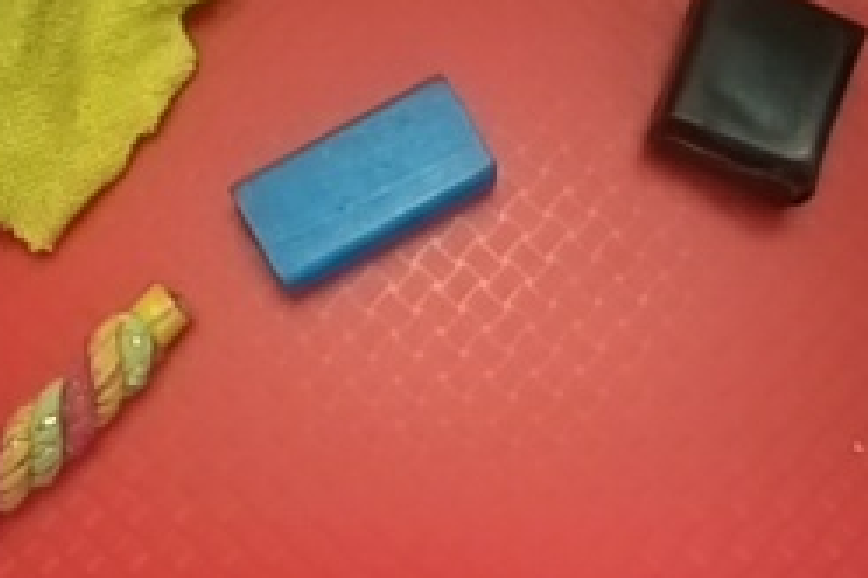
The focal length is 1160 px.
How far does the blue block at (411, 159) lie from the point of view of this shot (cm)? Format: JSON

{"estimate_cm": 28.9}

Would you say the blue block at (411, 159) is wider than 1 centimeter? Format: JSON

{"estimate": true}

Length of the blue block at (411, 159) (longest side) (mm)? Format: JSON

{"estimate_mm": 60}

